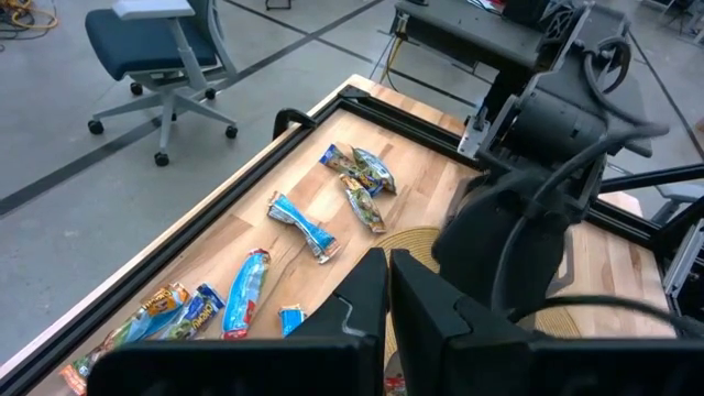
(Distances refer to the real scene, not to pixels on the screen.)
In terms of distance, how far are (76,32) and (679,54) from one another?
6971 millimetres

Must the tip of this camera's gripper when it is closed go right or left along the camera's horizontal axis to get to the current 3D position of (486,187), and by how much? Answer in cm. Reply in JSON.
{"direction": "right", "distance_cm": 6.9}

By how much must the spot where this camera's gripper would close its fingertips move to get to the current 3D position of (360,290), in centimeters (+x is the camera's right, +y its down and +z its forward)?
(-0.9, 0.0, -3.4)

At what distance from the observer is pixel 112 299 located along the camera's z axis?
1.320 ft

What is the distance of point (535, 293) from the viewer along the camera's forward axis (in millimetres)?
202

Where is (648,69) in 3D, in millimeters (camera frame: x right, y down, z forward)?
(3567, -1598, 4283)

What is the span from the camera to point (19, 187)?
1.431 metres

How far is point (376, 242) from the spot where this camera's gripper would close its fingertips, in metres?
0.459

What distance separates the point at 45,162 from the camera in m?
1.544

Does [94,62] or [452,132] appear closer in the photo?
[452,132]

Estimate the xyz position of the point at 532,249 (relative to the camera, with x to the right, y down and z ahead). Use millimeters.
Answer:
(99, 27, 198)

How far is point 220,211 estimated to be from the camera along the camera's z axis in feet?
1.743

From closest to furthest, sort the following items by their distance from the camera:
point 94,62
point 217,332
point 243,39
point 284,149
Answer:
point 217,332, point 284,149, point 94,62, point 243,39

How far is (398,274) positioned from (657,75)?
5.669m

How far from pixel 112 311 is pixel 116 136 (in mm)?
1674

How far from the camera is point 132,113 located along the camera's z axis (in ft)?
6.183

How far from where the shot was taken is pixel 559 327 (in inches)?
20.91

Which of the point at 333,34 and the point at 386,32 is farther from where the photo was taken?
the point at 386,32

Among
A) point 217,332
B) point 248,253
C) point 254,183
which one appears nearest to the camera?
point 217,332

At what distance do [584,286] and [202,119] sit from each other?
194.7 cm

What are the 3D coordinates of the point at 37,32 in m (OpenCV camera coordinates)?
(-1.961, -1.044, 2.183)

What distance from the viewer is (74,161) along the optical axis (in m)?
1.582

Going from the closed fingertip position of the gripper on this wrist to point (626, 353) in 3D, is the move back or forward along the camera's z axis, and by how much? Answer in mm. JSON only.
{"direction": "back", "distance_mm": 75}

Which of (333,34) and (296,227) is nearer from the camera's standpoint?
(296,227)

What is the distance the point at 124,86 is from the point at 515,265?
2.401m

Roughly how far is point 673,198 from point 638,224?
3.457 ft

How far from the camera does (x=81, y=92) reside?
6.236 ft
